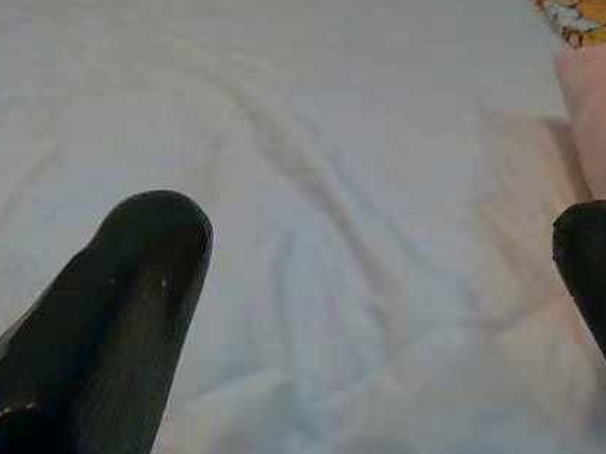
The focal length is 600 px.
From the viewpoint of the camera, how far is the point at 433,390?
12.88 inches

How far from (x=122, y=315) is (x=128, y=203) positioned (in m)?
0.03

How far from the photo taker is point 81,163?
1.403 feet

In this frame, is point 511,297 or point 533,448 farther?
point 511,297

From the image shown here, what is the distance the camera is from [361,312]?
356 mm

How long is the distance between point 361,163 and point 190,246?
39.7cm

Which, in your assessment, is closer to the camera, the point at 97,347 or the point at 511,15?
the point at 97,347

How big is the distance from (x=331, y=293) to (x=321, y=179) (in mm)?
119

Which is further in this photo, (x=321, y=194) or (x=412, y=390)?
(x=321, y=194)

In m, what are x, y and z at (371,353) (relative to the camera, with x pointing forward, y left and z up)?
(0.338, -0.039, -0.070)

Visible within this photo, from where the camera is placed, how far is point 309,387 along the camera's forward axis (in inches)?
12.70

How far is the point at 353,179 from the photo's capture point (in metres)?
0.46

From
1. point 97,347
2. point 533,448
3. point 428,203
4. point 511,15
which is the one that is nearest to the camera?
point 97,347

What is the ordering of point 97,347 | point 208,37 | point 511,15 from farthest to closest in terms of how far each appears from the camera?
point 511,15 > point 208,37 > point 97,347

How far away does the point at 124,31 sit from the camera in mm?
647

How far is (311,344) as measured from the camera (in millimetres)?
338

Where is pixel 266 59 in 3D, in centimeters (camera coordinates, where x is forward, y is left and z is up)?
(64.8, 3.9, 18.2)

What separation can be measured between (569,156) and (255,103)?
0.985 ft

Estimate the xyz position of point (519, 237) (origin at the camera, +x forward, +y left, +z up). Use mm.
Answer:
(430, -158, -8)

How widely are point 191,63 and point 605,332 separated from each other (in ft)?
1.85

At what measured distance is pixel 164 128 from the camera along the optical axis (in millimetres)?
484

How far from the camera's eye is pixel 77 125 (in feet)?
1.53

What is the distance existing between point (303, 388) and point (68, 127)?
0.28 meters
